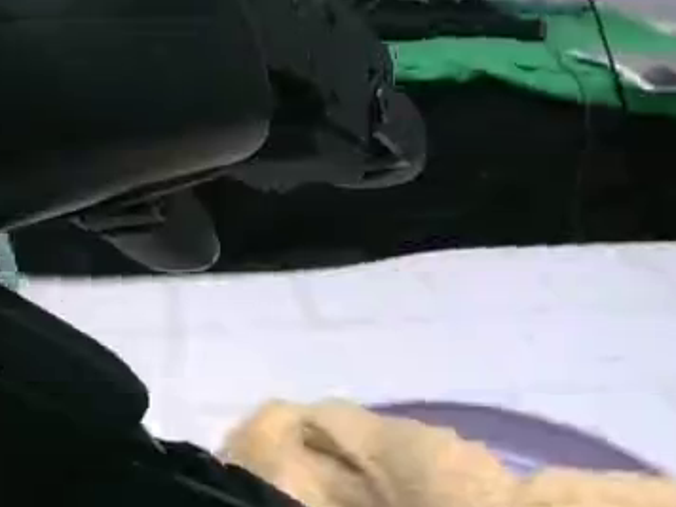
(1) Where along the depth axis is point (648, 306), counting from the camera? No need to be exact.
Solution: It's roughly 52 centimetres from the lens.
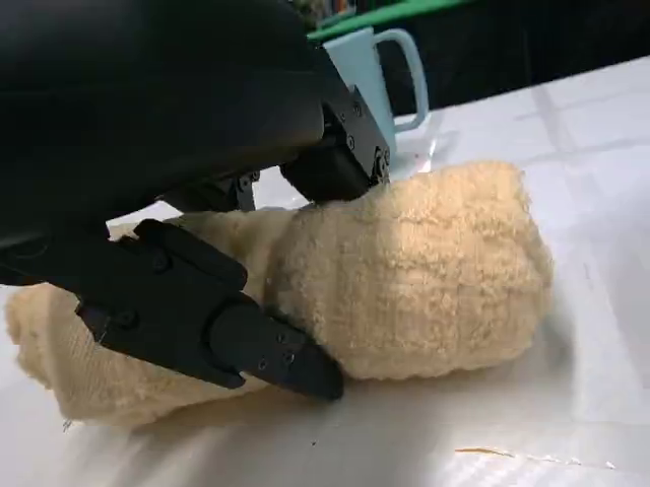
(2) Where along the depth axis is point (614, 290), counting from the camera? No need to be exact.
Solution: It's roughly 13 centimetres from the lens.
